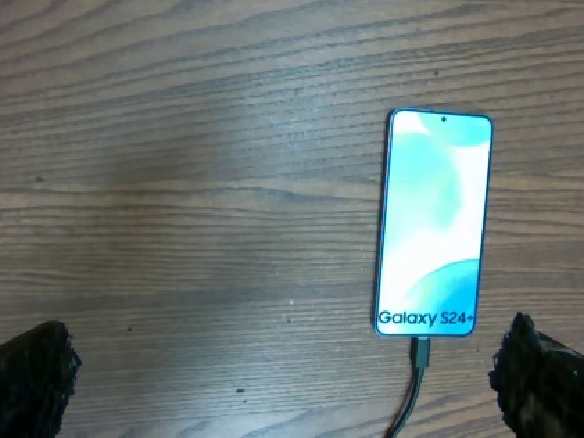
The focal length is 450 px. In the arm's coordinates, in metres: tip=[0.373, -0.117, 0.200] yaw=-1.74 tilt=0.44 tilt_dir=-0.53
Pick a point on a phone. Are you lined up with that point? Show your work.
Phone: at (439, 140)
Going straight down, the gripper lands at: (240, 224)
Error right in the picture ≈ 0.133 m
Error up in the picture ≈ 0.057 m
Picture right, in the arm's axes = (cos(yaw), sin(yaw)) = (cos(-1.74), sin(-1.74)) = (-0.168, -0.986)
Picture up, in the arm's axes = (-sin(yaw), cos(yaw)) = (0.986, -0.168)
Move = error right · picture right + error up · picture up = 0.133 · (-0.168, -0.986) + 0.057 · (0.986, -0.168) = (0.034, -0.141) m
Target = tip + move = (0.373, -0.117) + (0.034, -0.141) = (0.407, -0.258) m
Distance to move = √(0.034² + (-0.141)²) = 0.145 m
Lined up (within 0.02 m)? 0.145 ≥ 0.02, so no
